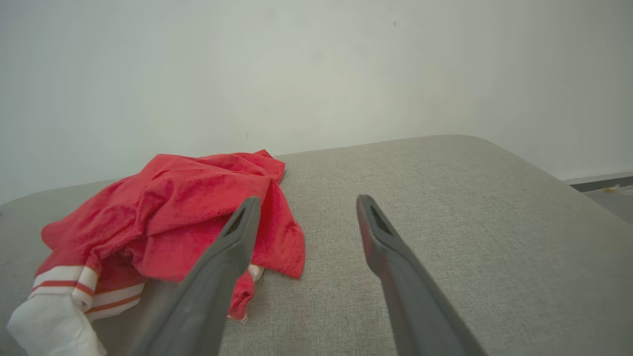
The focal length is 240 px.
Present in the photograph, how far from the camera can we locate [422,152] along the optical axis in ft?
1.353

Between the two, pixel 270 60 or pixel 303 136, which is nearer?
pixel 270 60

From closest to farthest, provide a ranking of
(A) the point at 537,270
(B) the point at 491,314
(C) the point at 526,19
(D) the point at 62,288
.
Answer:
(D) the point at 62,288 → (B) the point at 491,314 → (A) the point at 537,270 → (C) the point at 526,19

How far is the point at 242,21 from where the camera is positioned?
51.2 centimetres

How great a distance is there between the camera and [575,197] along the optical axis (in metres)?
0.281

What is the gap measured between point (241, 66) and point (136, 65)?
0.798 ft

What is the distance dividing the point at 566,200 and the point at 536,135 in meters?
0.533

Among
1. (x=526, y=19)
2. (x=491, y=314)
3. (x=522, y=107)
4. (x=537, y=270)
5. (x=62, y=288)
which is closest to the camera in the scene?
(x=62, y=288)

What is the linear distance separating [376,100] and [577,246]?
496mm

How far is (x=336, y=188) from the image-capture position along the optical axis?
329 mm

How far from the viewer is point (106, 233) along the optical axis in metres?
0.172

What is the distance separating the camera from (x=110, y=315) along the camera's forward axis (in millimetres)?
189

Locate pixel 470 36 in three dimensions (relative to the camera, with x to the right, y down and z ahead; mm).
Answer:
(354, -372, 541)

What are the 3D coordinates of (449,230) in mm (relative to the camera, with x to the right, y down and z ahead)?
(136, 34, 248)

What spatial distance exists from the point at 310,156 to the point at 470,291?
31.8 centimetres

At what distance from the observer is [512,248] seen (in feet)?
0.730

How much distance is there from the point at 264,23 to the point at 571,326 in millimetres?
663

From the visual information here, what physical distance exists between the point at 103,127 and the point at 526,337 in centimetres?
88.2

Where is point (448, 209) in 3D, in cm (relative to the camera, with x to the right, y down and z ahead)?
(15.0, 1.4, 27.5)

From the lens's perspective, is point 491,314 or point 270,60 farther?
point 270,60

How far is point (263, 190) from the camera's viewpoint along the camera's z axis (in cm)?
22.2

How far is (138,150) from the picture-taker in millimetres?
644

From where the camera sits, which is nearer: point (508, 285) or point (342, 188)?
point (508, 285)
